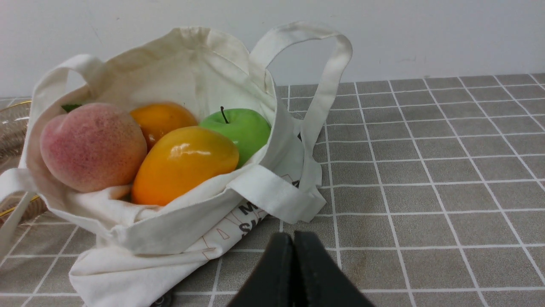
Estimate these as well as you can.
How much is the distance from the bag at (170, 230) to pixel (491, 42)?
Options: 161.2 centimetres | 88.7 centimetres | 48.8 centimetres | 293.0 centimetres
48.8 centimetres

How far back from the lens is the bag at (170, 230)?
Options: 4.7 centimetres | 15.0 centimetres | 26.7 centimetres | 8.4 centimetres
26.7 centimetres

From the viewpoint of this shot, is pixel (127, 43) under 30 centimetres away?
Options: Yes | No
No

